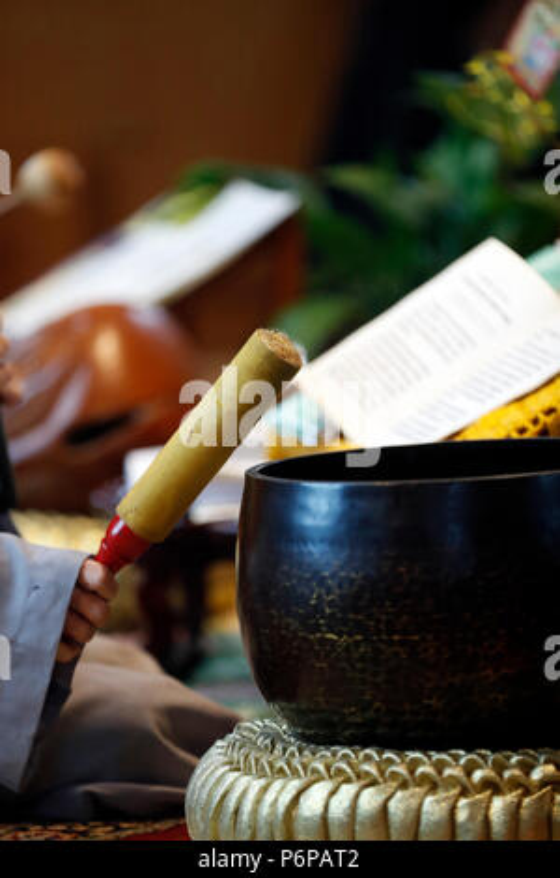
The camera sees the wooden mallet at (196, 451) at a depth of 1.54 metres.
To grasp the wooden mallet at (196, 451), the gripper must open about 0.04 metres.
